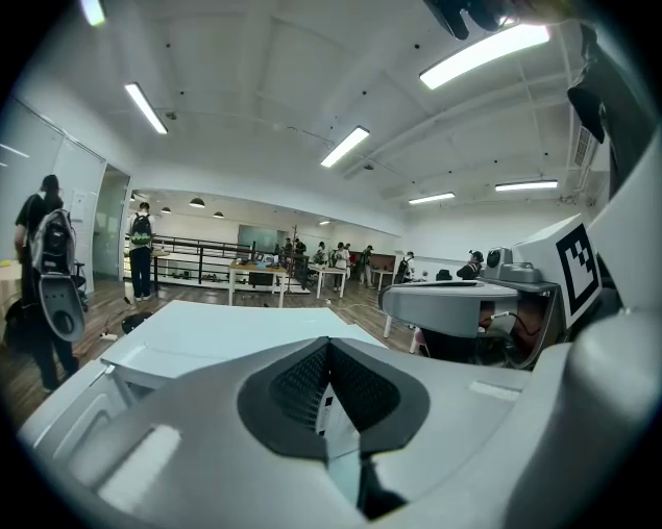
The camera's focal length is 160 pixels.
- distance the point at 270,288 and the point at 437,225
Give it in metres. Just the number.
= 5.02
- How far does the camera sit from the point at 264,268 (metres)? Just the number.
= 2.62
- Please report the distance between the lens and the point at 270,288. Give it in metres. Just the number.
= 3.55
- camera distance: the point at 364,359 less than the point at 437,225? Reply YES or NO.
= YES.
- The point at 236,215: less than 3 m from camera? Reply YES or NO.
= NO.
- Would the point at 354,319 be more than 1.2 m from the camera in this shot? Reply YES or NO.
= YES.
